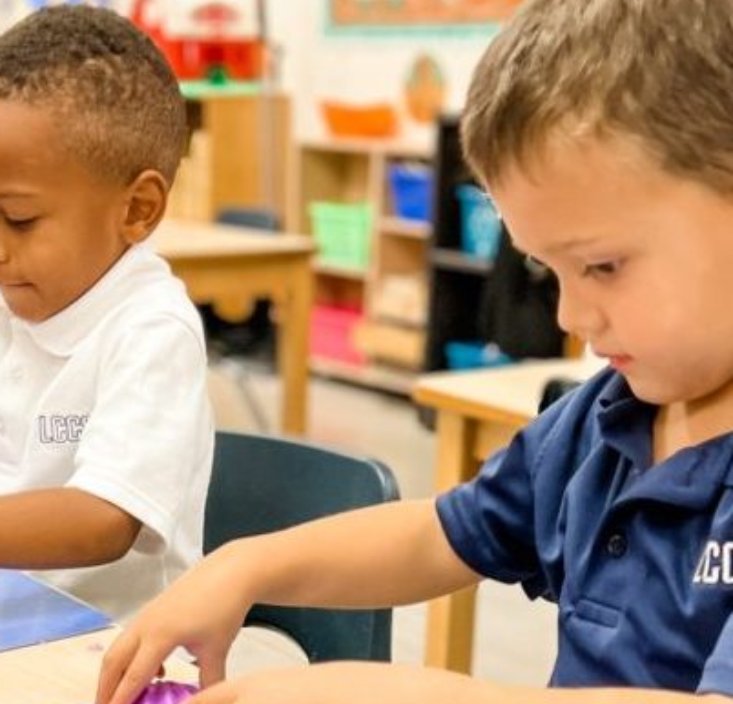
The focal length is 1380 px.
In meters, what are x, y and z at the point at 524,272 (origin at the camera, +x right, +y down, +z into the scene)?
(0.42, -0.21, 3.66)

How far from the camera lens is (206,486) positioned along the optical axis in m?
1.37

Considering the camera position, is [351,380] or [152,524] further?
[351,380]

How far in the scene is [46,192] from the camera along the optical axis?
127cm

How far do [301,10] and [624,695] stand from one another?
4947 mm

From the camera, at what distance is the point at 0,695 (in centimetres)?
91

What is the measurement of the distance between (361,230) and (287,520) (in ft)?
12.4

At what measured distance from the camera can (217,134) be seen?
5.24m

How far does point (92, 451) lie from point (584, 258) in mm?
625

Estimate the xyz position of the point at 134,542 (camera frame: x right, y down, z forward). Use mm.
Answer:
(-208, 170, 1234)

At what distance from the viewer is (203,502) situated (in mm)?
1354

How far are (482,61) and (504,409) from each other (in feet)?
3.71

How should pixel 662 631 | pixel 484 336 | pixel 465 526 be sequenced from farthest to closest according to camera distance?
pixel 484 336, pixel 465 526, pixel 662 631

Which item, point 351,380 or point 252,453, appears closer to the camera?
point 252,453

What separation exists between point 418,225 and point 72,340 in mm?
3542

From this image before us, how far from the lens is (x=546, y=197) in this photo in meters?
0.73

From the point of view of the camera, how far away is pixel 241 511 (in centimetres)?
144

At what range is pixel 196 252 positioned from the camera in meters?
3.43

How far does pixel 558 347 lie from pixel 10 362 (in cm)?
246

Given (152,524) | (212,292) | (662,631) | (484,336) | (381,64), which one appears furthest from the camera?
(381,64)

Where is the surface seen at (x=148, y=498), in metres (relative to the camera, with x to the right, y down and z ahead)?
(-0.19, 0.13, 1.21)

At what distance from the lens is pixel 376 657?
120cm
